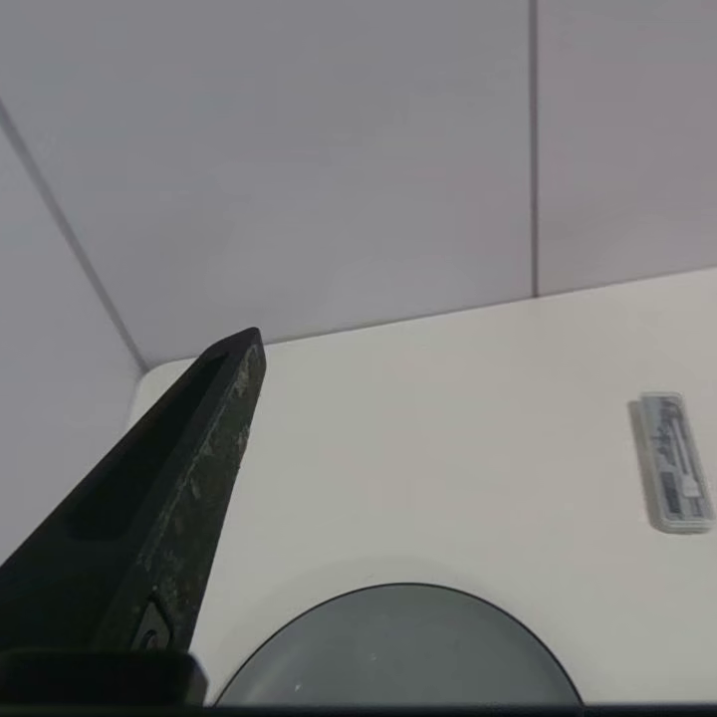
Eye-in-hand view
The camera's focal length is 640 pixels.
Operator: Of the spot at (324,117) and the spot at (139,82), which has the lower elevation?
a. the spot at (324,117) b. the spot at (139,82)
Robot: a
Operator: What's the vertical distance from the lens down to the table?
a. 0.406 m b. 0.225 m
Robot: a
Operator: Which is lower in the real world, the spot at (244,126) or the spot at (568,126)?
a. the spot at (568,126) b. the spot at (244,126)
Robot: a
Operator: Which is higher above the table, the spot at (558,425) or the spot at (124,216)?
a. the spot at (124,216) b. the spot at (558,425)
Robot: a
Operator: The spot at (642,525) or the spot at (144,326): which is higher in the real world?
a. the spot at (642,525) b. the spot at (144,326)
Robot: b
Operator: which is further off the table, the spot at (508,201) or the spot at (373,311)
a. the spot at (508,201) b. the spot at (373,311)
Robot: a
